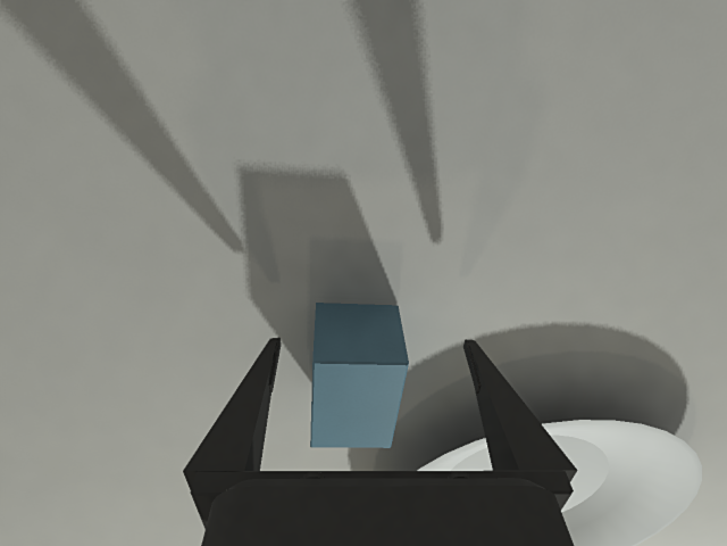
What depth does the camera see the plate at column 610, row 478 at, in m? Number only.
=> 0.253
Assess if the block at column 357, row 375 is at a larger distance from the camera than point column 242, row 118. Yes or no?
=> Yes.
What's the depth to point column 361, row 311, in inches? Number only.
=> 6.6
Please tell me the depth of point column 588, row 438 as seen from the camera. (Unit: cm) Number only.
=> 22.6
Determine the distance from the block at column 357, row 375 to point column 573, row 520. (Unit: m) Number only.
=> 0.223
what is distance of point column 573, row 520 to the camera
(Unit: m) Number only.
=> 0.276
